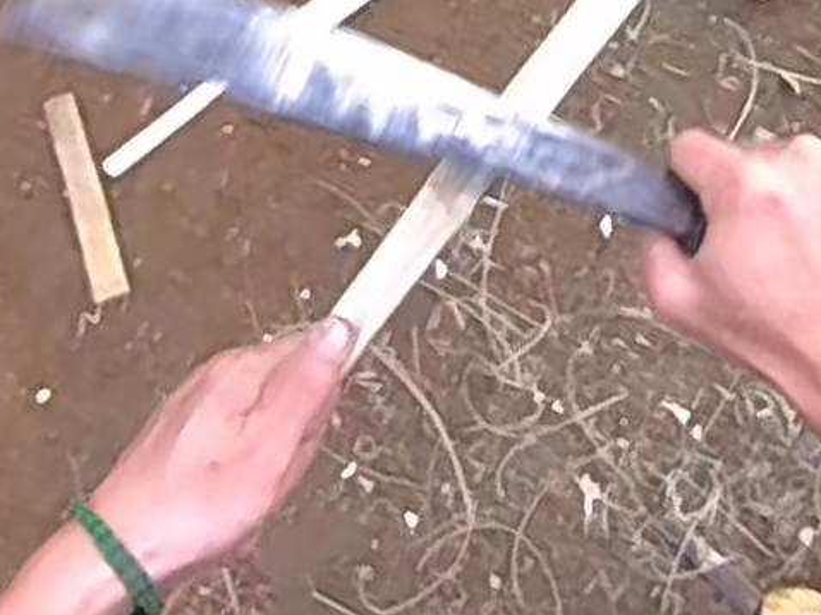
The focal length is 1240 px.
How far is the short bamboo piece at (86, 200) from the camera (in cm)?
173.4
